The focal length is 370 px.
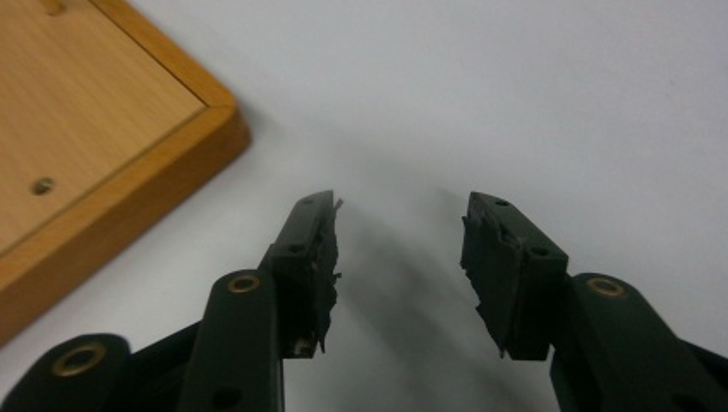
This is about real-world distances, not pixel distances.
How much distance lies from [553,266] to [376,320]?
5.8 centimetres

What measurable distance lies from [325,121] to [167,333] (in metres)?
0.089

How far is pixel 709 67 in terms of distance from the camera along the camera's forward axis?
0.157 m

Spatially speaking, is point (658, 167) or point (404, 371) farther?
point (658, 167)

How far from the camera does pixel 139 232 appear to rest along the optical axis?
0.122 m

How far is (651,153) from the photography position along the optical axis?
0.138 metres

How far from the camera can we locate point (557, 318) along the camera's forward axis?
7.2 centimetres

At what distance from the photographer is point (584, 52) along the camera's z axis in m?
0.161

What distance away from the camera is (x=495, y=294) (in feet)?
0.264

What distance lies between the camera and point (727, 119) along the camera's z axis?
0.146 metres

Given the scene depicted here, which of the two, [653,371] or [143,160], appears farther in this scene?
[143,160]

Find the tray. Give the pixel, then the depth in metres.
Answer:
(103, 129), 0.119 metres

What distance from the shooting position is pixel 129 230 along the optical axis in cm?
11.8

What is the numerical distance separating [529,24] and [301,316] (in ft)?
0.541

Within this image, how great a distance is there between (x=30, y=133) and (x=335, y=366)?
0.121 m

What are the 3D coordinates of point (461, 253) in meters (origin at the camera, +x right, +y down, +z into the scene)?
(0.032, 0.015, 0.122)

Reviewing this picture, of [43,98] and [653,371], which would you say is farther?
[43,98]

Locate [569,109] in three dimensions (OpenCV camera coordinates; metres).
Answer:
(0.082, -0.039, 0.147)
